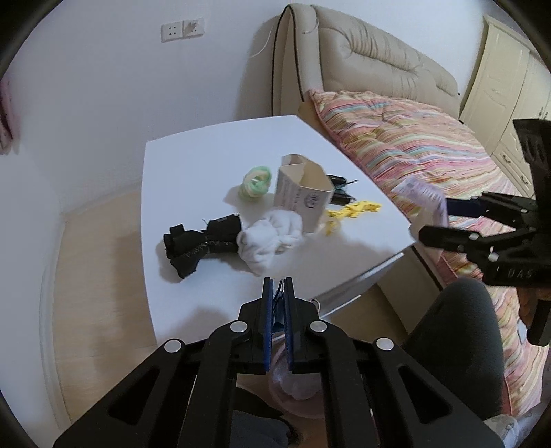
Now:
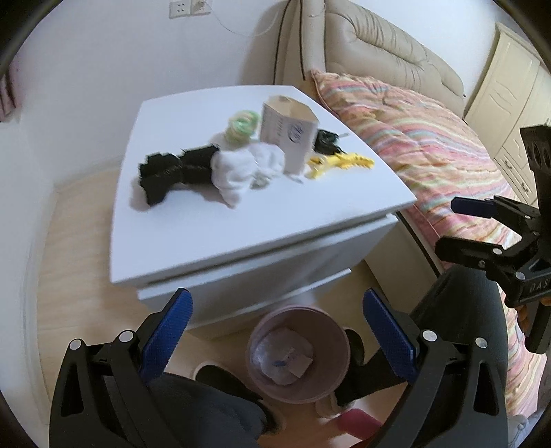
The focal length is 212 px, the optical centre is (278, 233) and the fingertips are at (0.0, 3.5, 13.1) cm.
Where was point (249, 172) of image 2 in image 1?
[273, 246]
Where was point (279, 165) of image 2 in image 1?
[297, 230]
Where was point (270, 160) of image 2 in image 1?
[289, 228]
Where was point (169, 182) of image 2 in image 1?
[197, 257]
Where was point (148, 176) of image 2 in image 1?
[177, 256]
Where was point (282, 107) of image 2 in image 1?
[296, 171]
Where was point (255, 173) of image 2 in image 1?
[277, 245]
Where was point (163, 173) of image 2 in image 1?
[192, 253]
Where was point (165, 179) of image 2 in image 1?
[194, 256]
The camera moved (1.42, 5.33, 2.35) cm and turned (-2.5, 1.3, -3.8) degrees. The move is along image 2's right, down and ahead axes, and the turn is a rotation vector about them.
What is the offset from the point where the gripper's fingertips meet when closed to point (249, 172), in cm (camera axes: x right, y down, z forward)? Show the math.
In image 1: (273, 246)
Lens distortion: small
Corrected for the turn = (273, 246) rotated by (2.5, -1.3, 3.8) degrees = (268, 236)
Parallax in y = 236 - 172 = 64 px
Pixels from centre = 236 - 233 = 3 px
Depth = (focal length * move down - pixels from centre * move ahead) / parallax = (212 * 5.33 - 3 * 2.35) / 64 = (1129.96 - 7.05) / 64 = 1122.91 / 64 = 17.5 cm
Right of the camera: about -2.4 cm
Down from the camera: about -5.2 cm
From the fingertips = (right, down, depth) - fingertips = (-2.4, -5.2, 17.5) - (0.0, 3.5, 13.1) = (-2.4, -8.7, 4.4) cm
Would closing now pinch that exact spot? no
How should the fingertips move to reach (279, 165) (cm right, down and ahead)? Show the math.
In image 1: (297, 230)
Lens distortion: small
Corrected for the turn = (297, 230) rotated by (2.5, -1.3, 3.8) degrees = (293, 222)
Parallax in y = 222 - 165 = 57 px
Pixels from centre = 222 - 233 = -11 px
Depth = (focal length * move down - pixels from centre * move ahead) / parallax = (212 * 5.33 - (-11) * 2.35) / 57 = (1129.96 - (-25.85)) / 57 = 1155.81 / 57 = 20.3 cm
Right of the camera: about 0.1 cm
Down from the camera: about -6.8 cm
From the fingertips = (right, down, depth) - fingertips = (0.1, -6.8, 20.3) - (0.0, 3.5, 13.1) = (0.1, -10.3, 7.2) cm
Would closing now pinch that exact spot? no
